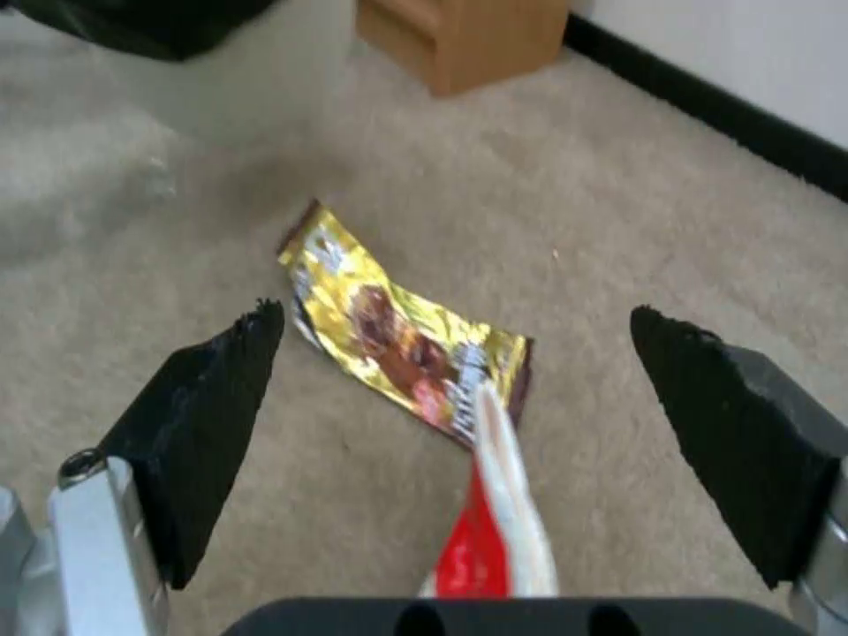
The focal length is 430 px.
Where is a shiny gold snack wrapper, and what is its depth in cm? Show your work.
Pixel: (420, 354)
Edges: (280, 253), (521, 408)
Size in pixels = √((521 − 280)² + (408 − 253)²) = 287 px
Real size ≈ 20.0 cm
Distance = focal length × real size / size in pixels = 430 × 20.0 / 287 = 30.0 cm
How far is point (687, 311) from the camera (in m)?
0.42
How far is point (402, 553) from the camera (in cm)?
24.9
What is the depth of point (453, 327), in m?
0.34
